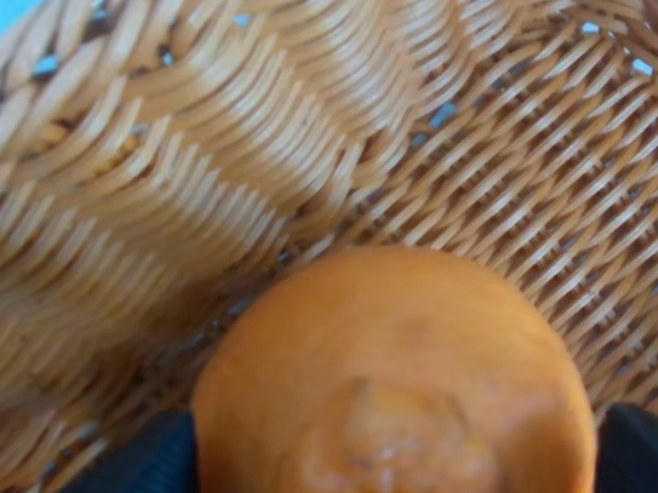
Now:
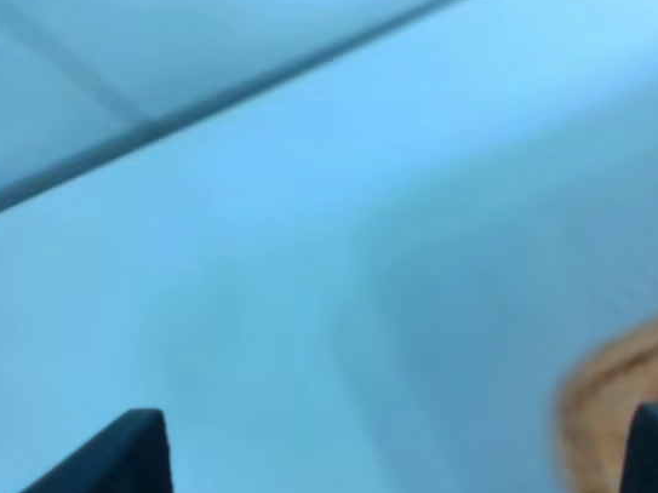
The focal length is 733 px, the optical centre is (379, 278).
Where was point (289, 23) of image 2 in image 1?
out of view
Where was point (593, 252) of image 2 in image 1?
out of view
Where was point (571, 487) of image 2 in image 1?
out of view
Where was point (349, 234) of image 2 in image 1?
out of view
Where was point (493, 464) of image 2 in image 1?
out of view
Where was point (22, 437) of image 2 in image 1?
out of view
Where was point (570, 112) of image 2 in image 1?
out of view
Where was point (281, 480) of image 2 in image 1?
out of view
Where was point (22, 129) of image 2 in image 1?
out of view
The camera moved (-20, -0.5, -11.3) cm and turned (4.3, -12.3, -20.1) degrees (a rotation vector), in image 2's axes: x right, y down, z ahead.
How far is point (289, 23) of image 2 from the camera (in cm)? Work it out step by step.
In image 1: out of view, so can't triangulate
Depth by eye: about 32.8 cm
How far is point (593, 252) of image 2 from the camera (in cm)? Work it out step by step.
In image 1: out of view, so can't triangulate
Depth by eye: about 31.8 cm
